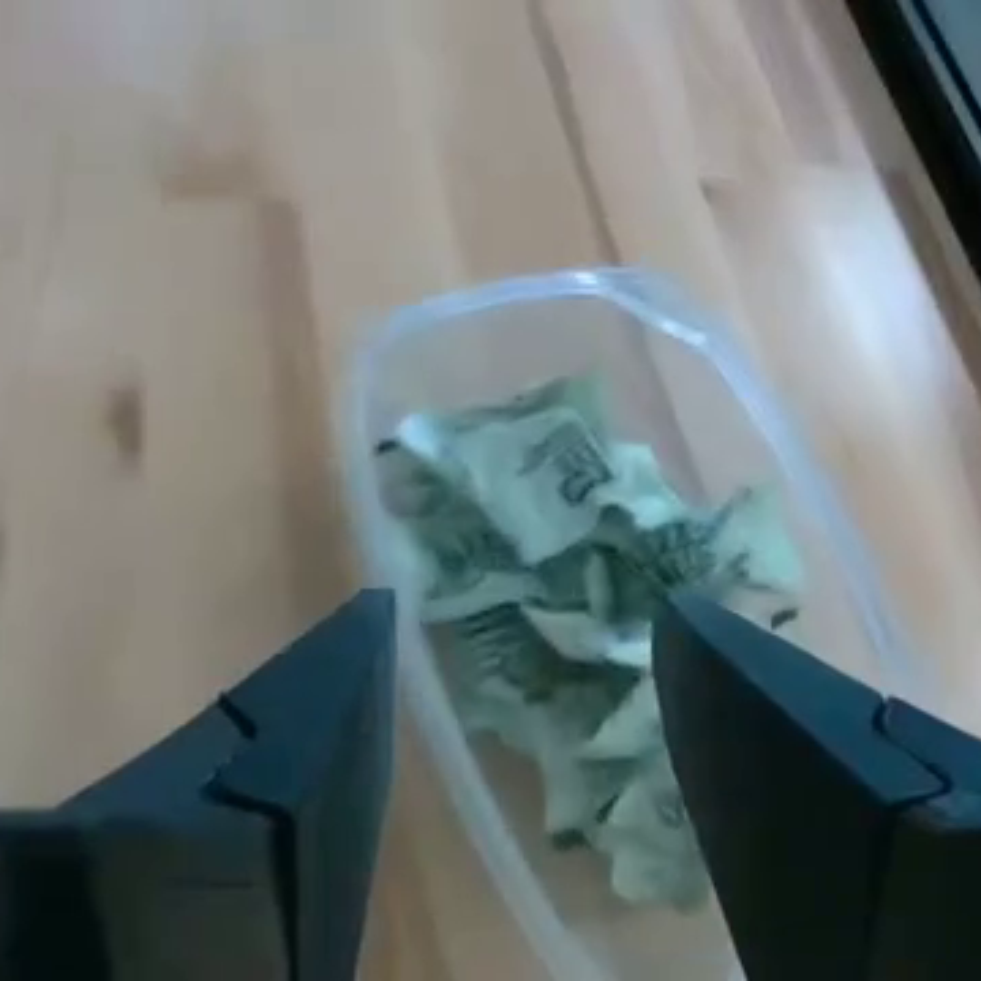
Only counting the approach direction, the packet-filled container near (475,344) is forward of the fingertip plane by 15 centimeters.
